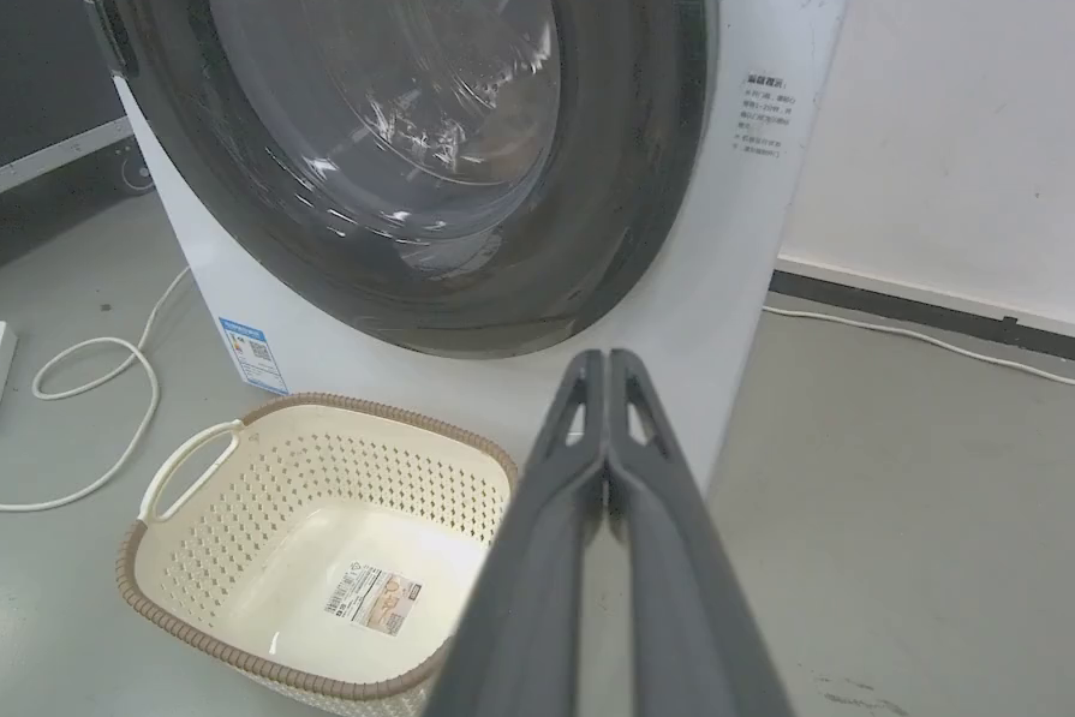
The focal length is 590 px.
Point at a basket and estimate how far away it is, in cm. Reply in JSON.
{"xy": [303, 565], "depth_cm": 61.0}
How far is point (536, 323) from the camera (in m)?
0.449
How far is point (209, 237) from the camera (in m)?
0.611
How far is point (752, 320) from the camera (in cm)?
43.8
